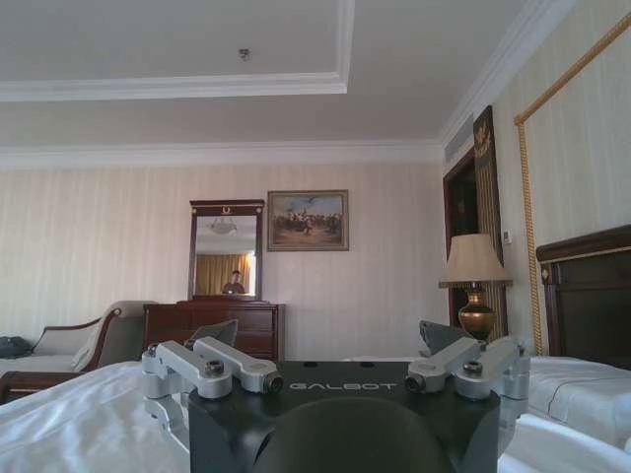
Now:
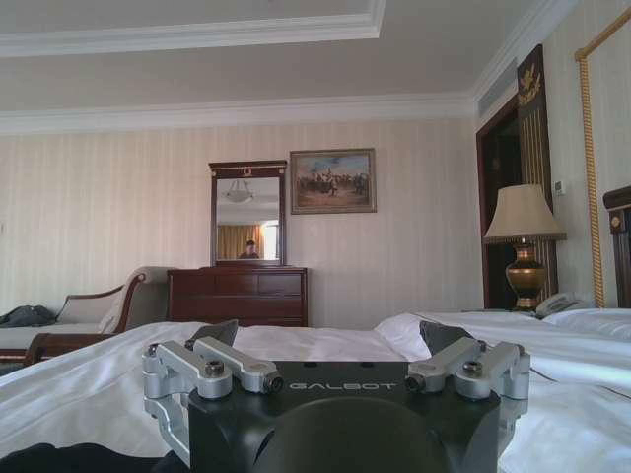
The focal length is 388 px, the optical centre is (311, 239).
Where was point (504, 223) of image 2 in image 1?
[455, 269]
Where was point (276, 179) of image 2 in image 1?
[254, 218]
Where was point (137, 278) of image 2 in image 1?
[113, 312]
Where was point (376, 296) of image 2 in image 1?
[347, 332]
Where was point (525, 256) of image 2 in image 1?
[475, 301]
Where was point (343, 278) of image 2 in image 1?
[316, 314]
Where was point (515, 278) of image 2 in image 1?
[466, 321]
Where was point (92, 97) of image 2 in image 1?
[80, 136]
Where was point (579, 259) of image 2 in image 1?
[523, 305]
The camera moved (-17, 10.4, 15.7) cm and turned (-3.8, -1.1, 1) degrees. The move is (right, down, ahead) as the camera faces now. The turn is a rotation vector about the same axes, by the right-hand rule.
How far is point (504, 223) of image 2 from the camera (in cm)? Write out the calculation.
Match in image 1: (455, 269)
Lens distortion: small
With the camera's turn undone = (455, 269) rotated by (3.8, 1.1, -1) degrees = (463, 241)
Parallax in x = 463 − 504 = -41 px
Pixels from centre = 463 − 311 = 152 px
Depth = (focal length × move right − pixels from centre × move ahead) ÷ parallax = (388 × (-17) − 152 × 15.7) ÷ (-41) = (-6596 − 2386.4) ÷ (-41) = -8982.4 ÷ (-41) = 219.1 cm
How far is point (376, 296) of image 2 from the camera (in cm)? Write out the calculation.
Match in image 1: (347, 332)
Lens distortion: small
With the camera's turn undone = (347, 332) rotated by (3.8, 1.1, -1) degrees = (355, 305)
Parallax in x = 355 − 376 = -21 px
Pixels from centre = 355 − 311 = 44 px
Depth = (focal length × move right − pixels from centre × move ahead) ÷ parallax = (388 × (-17) − 44 × 15.7) ÷ (-21) = (-6596 − 690.8) ÷ (-21) = -7286.8 ÷ (-21) = 347.0 cm
